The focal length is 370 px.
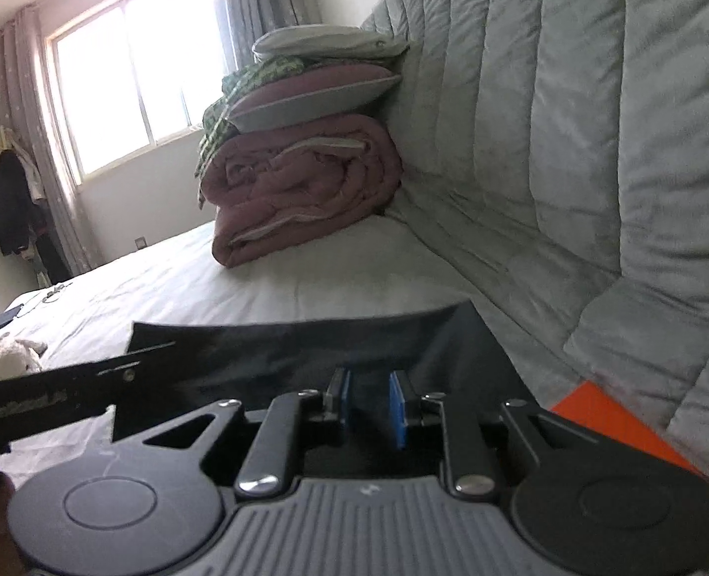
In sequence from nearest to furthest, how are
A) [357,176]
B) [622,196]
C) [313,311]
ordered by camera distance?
[622,196], [313,311], [357,176]

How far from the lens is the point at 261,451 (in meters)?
0.07

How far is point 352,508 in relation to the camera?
0.05 meters

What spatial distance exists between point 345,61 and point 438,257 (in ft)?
1.94

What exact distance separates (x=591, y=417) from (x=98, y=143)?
10.313 feet

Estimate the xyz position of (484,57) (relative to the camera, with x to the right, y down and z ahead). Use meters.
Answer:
(0.192, -0.346, 0.445)

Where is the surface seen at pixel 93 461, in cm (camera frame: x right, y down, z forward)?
(-5.1, 3.4, 5.2)

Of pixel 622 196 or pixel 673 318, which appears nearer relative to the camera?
pixel 673 318

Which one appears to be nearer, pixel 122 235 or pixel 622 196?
pixel 622 196

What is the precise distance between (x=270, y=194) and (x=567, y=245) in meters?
0.71

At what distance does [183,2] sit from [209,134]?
1.93m

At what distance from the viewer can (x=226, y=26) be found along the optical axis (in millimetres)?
1868

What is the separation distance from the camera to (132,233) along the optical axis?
2361 mm

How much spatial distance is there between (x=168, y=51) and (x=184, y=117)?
21.68 inches

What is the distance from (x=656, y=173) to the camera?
211 millimetres

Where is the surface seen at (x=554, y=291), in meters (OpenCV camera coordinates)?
(0.213, 0.004, 0.352)

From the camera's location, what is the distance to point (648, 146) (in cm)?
21.2

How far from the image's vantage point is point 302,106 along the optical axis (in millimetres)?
800

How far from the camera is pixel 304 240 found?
900mm

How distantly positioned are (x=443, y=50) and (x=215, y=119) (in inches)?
31.00

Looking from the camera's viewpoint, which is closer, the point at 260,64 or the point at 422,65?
the point at 422,65

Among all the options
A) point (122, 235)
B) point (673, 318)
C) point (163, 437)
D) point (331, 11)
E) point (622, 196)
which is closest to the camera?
point (163, 437)

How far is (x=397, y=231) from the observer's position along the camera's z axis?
76.6 cm
